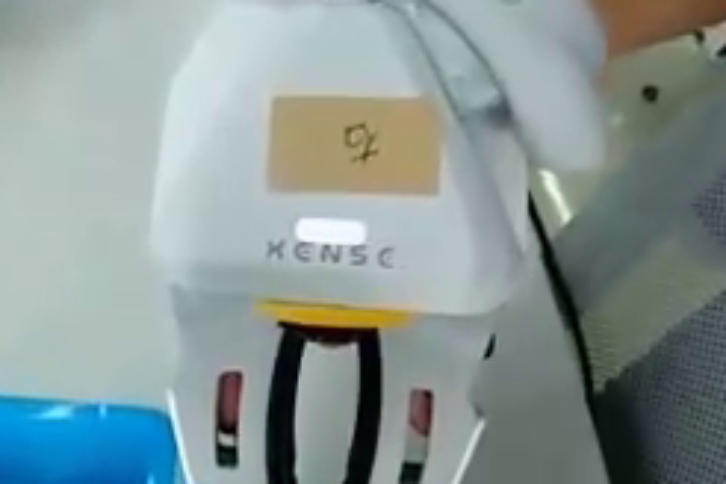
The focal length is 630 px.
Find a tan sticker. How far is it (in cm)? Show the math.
Location: (332, 146)
Endpoints: (270, 147), (441, 147)
Size in the image = 441 - 270 = 171 px
Physical size ≈ 2.5 cm
Depth = focal length · physical size / size in the image = 630 · 2.5 / 171 = 9.2 cm
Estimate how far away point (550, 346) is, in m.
0.30
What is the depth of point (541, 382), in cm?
29.0
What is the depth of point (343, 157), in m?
0.09
